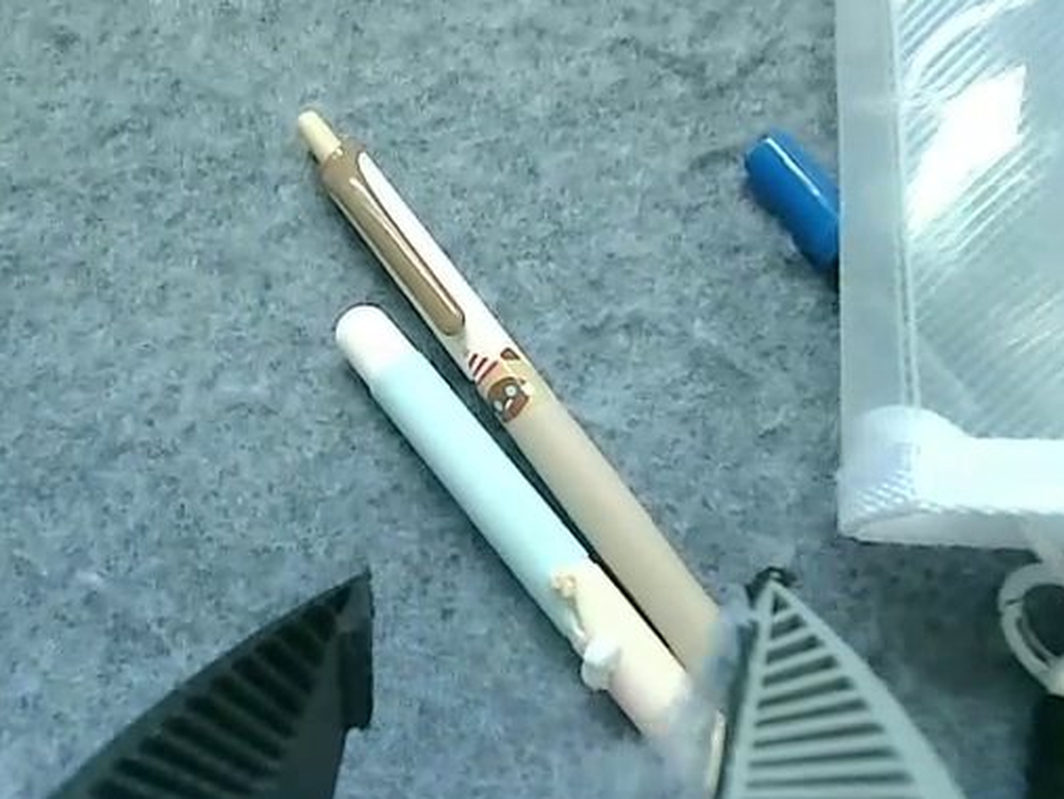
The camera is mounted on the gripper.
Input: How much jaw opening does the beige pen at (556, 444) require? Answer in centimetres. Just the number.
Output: 1.0
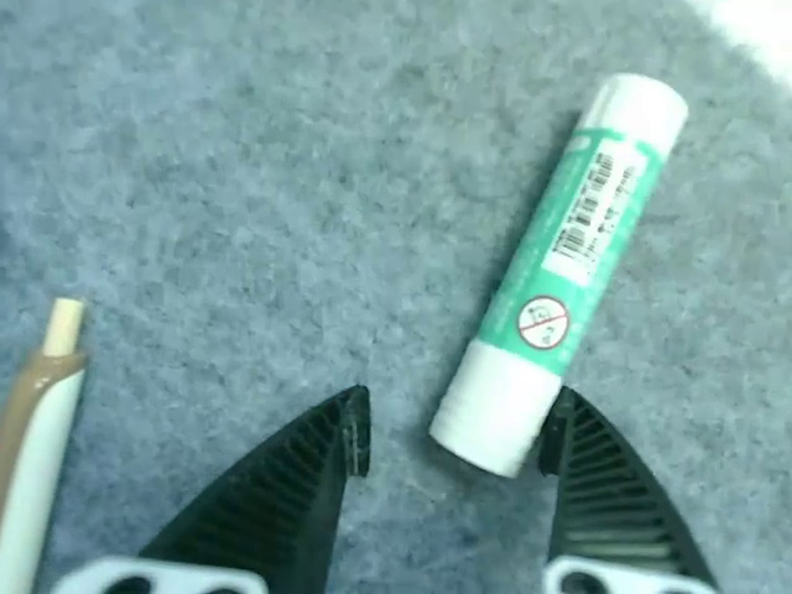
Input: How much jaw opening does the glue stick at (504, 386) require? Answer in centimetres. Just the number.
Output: 1.9
